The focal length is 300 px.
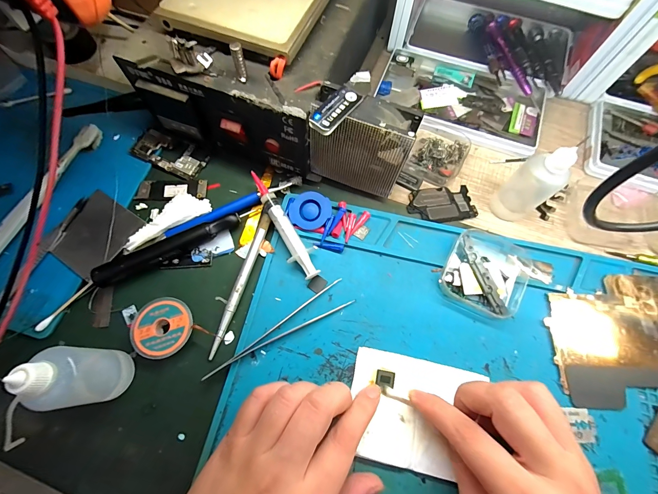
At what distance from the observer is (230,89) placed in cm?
22.2

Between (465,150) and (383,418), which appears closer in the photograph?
(383,418)

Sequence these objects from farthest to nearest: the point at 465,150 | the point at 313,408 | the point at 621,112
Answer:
the point at 621,112
the point at 465,150
the point at 313,408

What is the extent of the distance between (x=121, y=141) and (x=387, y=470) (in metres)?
0.377

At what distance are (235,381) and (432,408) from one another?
0.144 m

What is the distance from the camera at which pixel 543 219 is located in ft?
0.960

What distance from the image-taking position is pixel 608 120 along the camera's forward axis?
13.33 inches

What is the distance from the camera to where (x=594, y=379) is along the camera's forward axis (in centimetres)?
23.4

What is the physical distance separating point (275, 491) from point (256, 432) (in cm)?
3.2

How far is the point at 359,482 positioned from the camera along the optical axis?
0.190 meters

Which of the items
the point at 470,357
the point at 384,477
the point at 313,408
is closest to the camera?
the point at 313,408

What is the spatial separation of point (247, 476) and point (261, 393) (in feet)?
0.144

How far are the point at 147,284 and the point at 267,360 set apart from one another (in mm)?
124

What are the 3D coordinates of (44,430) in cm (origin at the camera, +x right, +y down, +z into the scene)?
(-20.4, 13.2, 21.1)

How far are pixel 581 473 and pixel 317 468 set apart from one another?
14.1 cm

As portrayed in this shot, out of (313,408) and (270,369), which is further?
(270,369)

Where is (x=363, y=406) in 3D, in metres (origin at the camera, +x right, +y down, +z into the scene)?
(0.024, 0.111, 0.208)

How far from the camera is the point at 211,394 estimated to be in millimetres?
225

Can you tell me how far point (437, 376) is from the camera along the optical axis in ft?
0.745

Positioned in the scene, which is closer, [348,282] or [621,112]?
[348,282]

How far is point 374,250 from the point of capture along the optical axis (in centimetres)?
27.0

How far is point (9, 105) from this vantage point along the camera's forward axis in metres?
0.307

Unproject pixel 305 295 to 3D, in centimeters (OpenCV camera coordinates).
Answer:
(-2.0, 4.1, 25.4)
